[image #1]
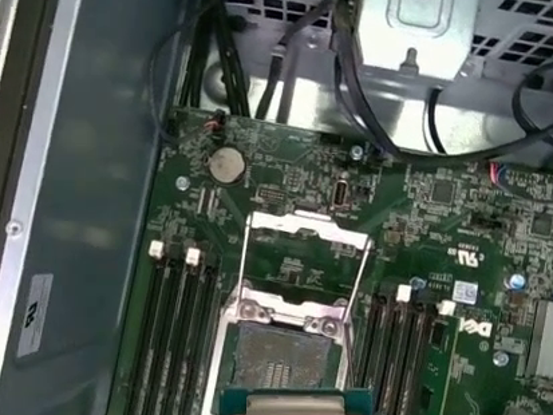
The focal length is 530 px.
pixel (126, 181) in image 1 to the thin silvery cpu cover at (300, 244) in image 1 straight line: 10.1 cm
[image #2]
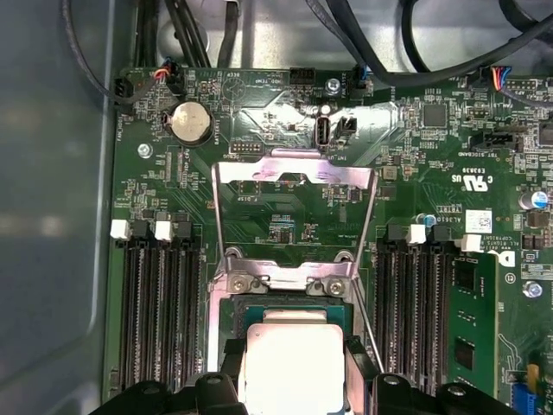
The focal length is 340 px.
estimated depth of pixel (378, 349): 16.5 cm
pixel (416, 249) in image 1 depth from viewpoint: 30.0 cm
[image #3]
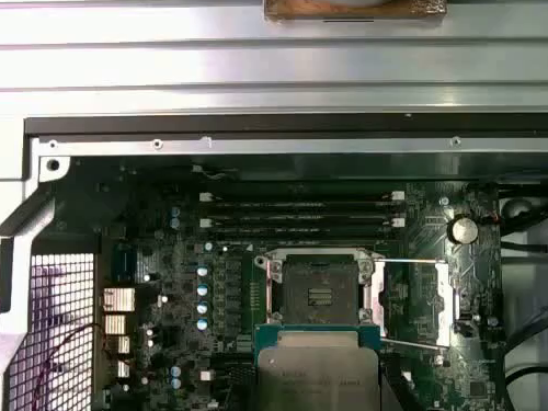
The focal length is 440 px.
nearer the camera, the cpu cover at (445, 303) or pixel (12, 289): Pixel (12, 289)
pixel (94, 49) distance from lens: 39.3 cm
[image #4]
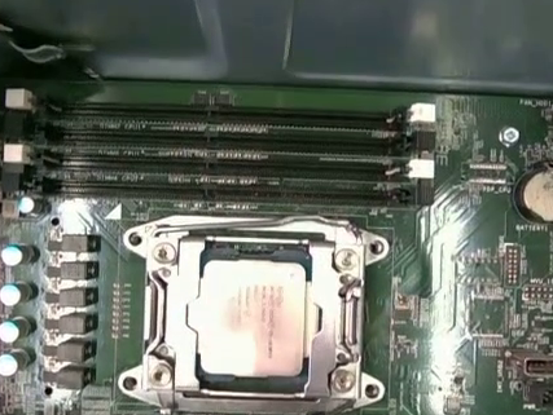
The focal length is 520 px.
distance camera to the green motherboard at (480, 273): 20.2 cm
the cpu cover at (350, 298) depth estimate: 19.4 cm
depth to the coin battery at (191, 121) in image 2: 16.9 cm
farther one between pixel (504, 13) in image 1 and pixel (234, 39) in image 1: Pixel (234, 39) in image 1
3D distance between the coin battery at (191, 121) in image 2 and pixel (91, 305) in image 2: 10.1 cm
